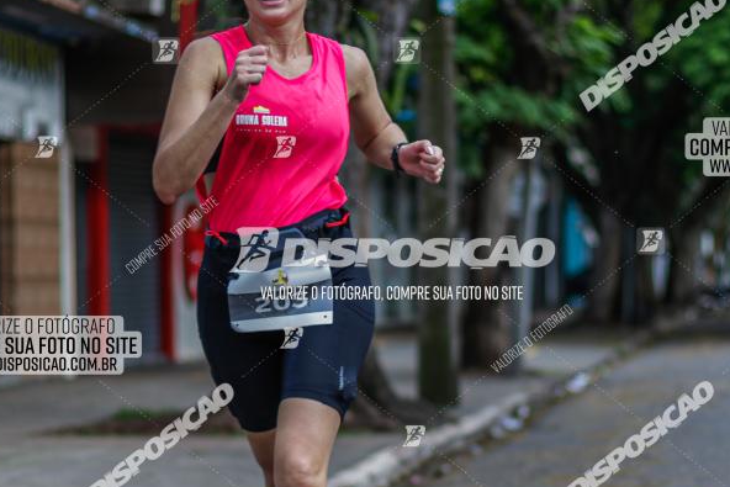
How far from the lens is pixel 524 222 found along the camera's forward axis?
61.8 feet

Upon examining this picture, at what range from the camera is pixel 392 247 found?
7.15 metres

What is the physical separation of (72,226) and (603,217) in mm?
16628

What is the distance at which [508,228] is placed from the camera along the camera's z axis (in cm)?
1872

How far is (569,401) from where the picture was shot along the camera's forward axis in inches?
616

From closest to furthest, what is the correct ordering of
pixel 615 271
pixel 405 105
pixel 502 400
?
pixel 502 400 < pixel 405 105 < pixel 615 271

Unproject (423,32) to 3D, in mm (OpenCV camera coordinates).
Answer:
(479, -1722, 12981)

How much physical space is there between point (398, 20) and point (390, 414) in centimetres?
290

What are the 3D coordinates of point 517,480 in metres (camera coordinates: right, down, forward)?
(0.90, 1.39, 9.30)

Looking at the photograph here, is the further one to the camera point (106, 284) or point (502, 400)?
point (106, 284)

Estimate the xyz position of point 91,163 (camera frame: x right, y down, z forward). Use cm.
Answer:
(-336, -99, 1963)

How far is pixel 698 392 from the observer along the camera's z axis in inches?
610

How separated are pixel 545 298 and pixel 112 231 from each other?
28975 mm

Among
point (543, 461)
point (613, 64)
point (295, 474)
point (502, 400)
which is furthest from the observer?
point (613, 64)

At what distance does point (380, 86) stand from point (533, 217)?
366 inches

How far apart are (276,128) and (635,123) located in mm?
26718

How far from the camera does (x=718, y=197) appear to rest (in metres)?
38.7

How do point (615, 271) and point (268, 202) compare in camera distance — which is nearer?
point (268, 202)

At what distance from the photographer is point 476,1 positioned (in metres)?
18.4

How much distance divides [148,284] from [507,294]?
1136cm

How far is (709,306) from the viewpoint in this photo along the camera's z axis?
5038cm

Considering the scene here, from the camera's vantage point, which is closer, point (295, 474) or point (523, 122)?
point (295, 474)

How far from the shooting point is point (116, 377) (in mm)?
17741
